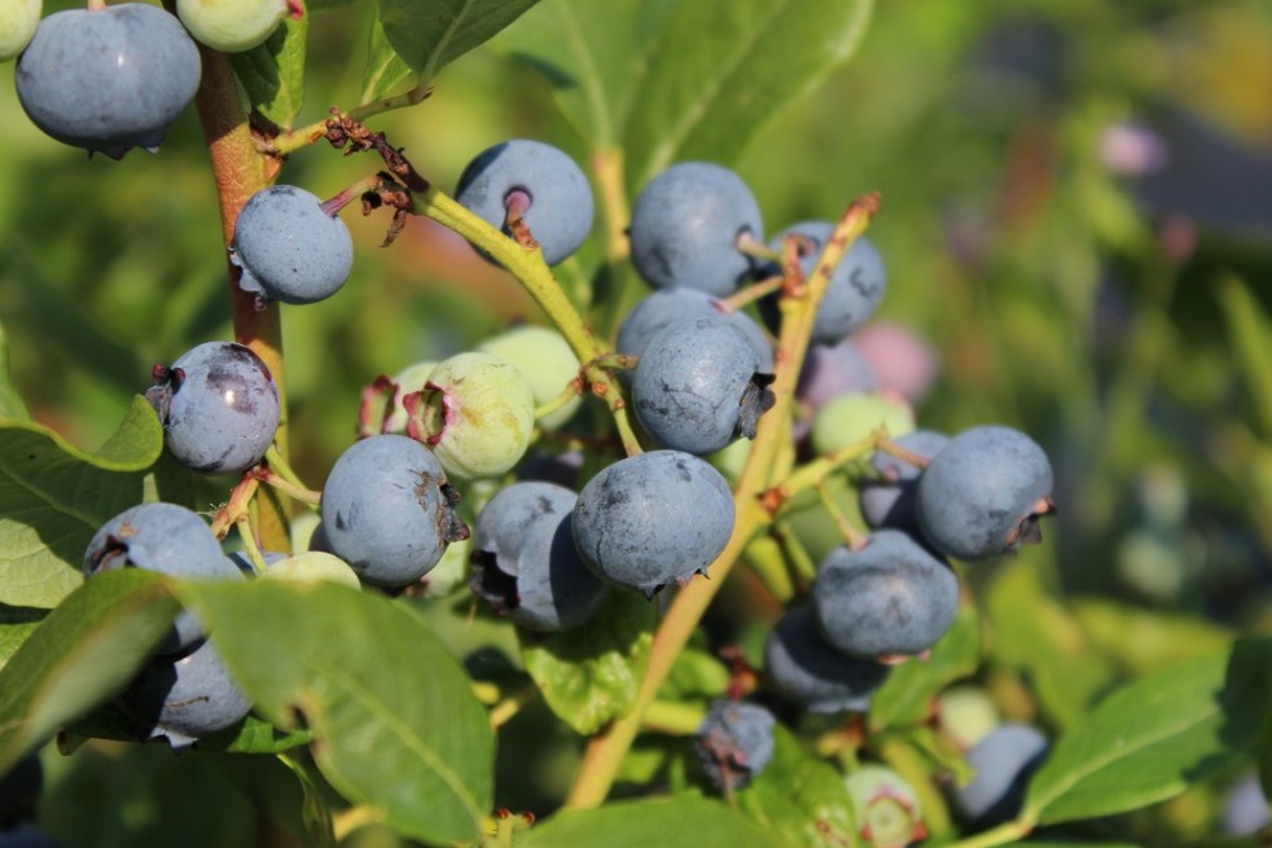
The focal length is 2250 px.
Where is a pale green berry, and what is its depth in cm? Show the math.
Pixel: (474, 414)
Edges: (472, 478), (477, 352)
Apparent size = √((477 - 472)² + (478 - 352)²) = 126 px
Physical size ≈ 1.3 cm
Distance = focal length × physical size / apparent size = 2250 × 1.3 / 126 = 23.2 cm
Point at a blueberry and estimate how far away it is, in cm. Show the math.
Pixel: (653, 519)
Edges: (575, 543), (732, 495)
Apparent size = √((732 - 575)² + (543 - 495)²) = 164 px
Physical size ≈ 1.5 cm
Distance = focal length × physical size / apparent size = 2250 × 1.5 / 164 = 20.6 cm
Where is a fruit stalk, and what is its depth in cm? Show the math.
Pixel: (744, 526)
Edges: (593, 805), (873, 194)
Apparent size = √((873 - 593)² + (805 - 194)²) = 672 px
Physical size ≈ 7.0 cm
Distance = focal length × physical size / apparent size = 2250 × 7.0 / 672 = 23.4 cm
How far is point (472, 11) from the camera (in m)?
0.22
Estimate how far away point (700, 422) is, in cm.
21.7
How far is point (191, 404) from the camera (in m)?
0.21
